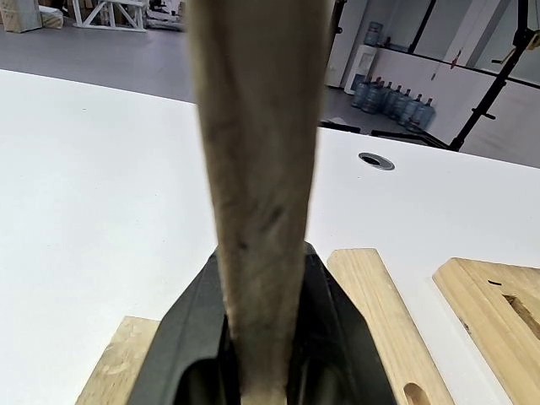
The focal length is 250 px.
**Tell me how much more distant point (506, 202) is than point (140, 139). A rough figure will do. Reply in plain English.**
Along the optical axis, point (506, 202) is offset behind point (140, 139) by 88 mm.

**Which is the more faraway one, the short wooden crossbar near (257, 169) or point (342, 153)? Reply in plain English.**
Seen from the camera, of the short wooden crossbar near (257, 169) and point (342, 153) the further one is point (342, 153).

**So how far is point (506, 202) from the short wooden crossbar near (257, 169)? A rough figure will do. Reply in plain English.**
As the crow flies, point (506, 202) to the short wooden crossbar near (257, 169) is 510 mm.

**Give the range difference of point (409, 225) relative to point (108, 297). A rough figure will do. Reply in plain English.**
The extra depth of point (409, 225) over point (108, 297) is 131 mm.

**Check which of point (28, 384) and point (41, 278) is farther from the camera. Reply in plain English.**
From the camera's viewpoint, the farther of point (28, 384) and point (41, 278) is point (41, 278).

**Estimate the distance that separates point (342, 153) and point (409, 225). A rough figure will do. Reply in plain English.**
A straight line from point (342, 153) to point (409, 225) would be 172 mm long.

**Point (108, 297) to point (41, 278), how far? A rough figure will do. Reply in plain English.**
Going straight from point (108, 297) to point (41, 278) covers 42 mm.

**Between point (140, 139) and point (28, 384), what's the distance? A rough figure will do. Reply in plain English.**
Going straight from point (140, 139) to point (28, 384) covers 264 mm.

